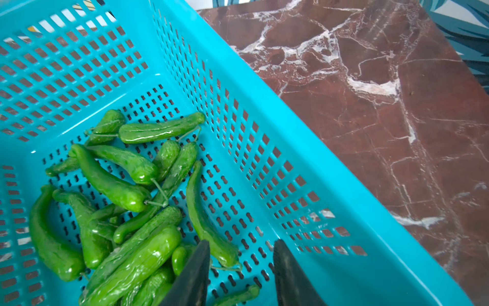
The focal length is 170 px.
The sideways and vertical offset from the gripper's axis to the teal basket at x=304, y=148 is 33 mm to the right and 49 mm up.
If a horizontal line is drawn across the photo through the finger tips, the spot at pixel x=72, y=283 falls below it.
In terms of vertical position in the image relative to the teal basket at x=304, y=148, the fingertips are further down.
